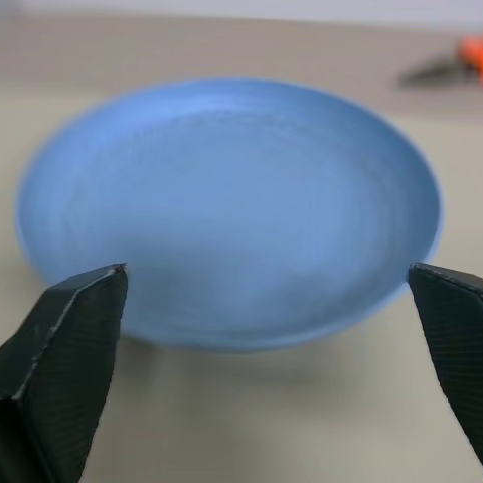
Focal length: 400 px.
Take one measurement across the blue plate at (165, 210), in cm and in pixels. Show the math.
Actual size ~ 18.6 cm
Endpoints: (16, 204), (440, 223)
Apparent size = sqrt((440 - 16)**2 + (223 - 204)**2) = 424 px
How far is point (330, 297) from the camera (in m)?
0.16
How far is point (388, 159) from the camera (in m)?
0.21
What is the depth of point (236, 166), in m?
0.22
